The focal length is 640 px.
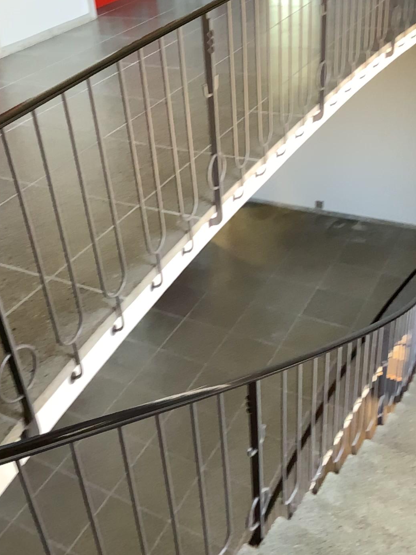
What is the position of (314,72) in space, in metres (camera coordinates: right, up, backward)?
(0.66, 1.26, -3.89)

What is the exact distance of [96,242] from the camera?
112 inches

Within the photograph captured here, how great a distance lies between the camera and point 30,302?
251 centimetres

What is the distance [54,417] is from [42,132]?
2.28 metres

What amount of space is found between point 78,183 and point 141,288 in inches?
20.1

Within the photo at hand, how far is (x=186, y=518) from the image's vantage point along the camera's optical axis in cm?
211

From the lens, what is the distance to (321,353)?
284cm

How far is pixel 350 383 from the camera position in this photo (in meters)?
3.44

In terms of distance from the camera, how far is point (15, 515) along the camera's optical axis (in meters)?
1.86

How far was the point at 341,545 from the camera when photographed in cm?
276

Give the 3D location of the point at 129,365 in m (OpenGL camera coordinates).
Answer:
(-0.33, -0.37, -2.67)

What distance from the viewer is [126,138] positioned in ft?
8.74

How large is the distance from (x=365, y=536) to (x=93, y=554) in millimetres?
1602

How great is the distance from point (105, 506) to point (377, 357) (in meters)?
2.57

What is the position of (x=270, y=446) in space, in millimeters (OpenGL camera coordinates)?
(245, -671, -2577)

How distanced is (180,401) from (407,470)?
2241mm

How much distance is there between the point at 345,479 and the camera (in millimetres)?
3405

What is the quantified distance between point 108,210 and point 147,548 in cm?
127
